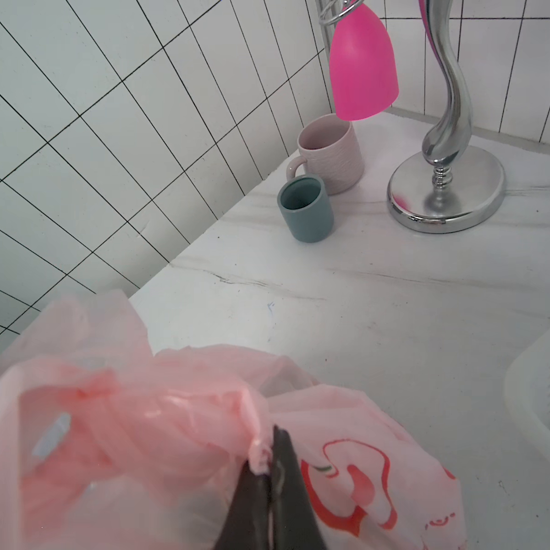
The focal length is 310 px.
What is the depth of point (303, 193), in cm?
48.9
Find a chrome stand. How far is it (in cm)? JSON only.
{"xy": [447, 184], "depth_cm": 42.4}
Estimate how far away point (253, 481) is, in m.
0.072
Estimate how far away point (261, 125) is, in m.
0.640
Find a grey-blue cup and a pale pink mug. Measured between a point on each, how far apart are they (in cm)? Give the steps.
Grey-blue cup: pixel (310, 191), depth ≈ 48.5 cm
Pale pink mug: pixel (331, 157), depth ≈ 48.2 cm
Difference in the image plane ≈ 6.0 cm
Depth difference = 48.5 - 48.2 = 0.3 cm
Distance = √(difference in the image plane² + depth difference²) = √(6.0² + 0.3²) = 6.0 cm
